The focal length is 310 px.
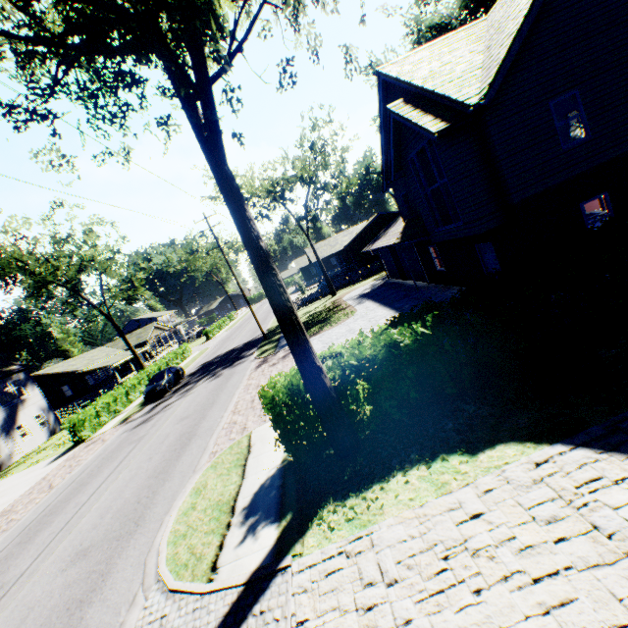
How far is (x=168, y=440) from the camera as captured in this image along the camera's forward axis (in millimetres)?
14484

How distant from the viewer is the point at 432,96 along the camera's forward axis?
11711 mm

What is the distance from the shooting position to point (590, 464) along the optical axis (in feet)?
16.0

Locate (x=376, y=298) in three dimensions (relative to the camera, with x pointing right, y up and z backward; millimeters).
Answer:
(4806, 1173, -24219)

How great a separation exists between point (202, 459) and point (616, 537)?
35.0ft

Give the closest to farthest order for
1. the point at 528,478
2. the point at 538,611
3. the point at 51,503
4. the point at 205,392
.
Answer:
the point at 538,611, the point at 528,478, the point at 51,503, the point at 205,392

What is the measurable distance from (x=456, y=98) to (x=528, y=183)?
12.3ft

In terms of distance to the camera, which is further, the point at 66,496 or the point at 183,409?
the point at 183,409

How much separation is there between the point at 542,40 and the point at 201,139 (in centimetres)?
1130

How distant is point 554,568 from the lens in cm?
386

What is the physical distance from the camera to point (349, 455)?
24.7 ft

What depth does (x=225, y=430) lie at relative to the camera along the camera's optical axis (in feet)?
41.1

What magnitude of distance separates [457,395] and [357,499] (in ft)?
12.0

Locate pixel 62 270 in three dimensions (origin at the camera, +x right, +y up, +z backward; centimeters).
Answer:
(-2770, 481, -3456)

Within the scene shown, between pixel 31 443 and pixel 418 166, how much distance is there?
1483 inches

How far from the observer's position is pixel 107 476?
44.3ft

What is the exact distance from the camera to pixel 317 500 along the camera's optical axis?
6.65 m

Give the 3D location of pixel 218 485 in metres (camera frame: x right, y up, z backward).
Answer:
(-2.68, -4.80, -8.80)

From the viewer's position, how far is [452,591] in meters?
4.10

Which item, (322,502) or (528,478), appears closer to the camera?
(528,478)

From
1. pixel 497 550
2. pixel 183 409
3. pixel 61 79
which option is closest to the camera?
pixel 497 550

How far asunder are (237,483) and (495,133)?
1335cm

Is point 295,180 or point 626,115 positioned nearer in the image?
point 626,115
